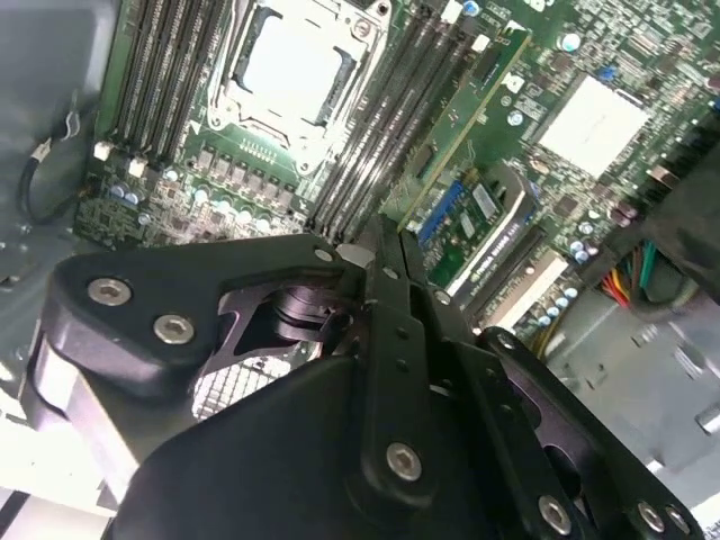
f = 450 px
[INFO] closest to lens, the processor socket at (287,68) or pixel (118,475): pixel (118,475)
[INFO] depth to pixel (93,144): 10.3 inches
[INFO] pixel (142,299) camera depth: 3.0 inches
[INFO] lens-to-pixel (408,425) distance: 2.8 inches
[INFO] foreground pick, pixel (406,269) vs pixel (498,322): pixel (406,269)
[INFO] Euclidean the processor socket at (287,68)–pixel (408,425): 8.4 inches
